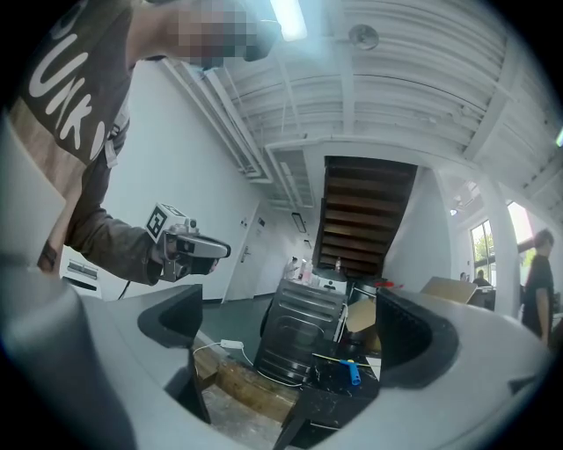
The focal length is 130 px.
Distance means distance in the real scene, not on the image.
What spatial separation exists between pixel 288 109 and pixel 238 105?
2.215 feet

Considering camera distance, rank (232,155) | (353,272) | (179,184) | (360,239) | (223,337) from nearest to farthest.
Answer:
1. (223,337)
2. (179,184)
3. (232,155)
4. (360,239)
5. (353,272)

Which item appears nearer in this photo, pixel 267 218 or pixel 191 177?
pixel 191 177

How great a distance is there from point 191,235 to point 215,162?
183.6 centimetres

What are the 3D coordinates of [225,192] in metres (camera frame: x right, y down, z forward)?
(-0.865, -0.476, 1.932)

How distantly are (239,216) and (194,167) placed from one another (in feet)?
3.608

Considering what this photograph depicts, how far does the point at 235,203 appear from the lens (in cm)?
214.7

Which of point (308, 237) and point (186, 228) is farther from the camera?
point (308, 237)

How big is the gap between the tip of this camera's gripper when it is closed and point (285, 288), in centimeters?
97.9

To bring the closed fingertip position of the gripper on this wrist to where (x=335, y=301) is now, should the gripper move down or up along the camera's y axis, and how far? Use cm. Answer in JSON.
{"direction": "down", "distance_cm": 50.1}

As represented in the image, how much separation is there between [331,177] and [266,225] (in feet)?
5.987

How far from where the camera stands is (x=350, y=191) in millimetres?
1837

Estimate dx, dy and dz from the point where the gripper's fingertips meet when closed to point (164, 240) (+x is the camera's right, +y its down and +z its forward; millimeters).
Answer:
(-229, -19, 110)

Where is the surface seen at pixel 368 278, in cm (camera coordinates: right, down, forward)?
(121.8, 76.9, 159.7)

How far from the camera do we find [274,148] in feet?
5.190

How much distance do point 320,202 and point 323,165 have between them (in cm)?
98.0

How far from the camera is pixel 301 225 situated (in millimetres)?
3759

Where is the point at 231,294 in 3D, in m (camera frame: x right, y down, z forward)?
(-0.938, 1.344, 2.237)

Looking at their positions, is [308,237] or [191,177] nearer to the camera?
[191,177]

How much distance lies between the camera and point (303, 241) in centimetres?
486.3

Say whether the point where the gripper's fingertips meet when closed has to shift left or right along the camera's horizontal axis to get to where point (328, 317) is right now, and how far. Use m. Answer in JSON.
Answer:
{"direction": "right", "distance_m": 0.340}

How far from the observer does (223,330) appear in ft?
4.043

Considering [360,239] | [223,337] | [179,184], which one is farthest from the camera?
[360,239]

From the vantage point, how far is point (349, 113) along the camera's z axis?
3.354 ft

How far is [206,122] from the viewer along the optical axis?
4.555 ft

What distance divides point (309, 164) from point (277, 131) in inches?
25.71

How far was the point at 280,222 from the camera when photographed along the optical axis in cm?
374.7
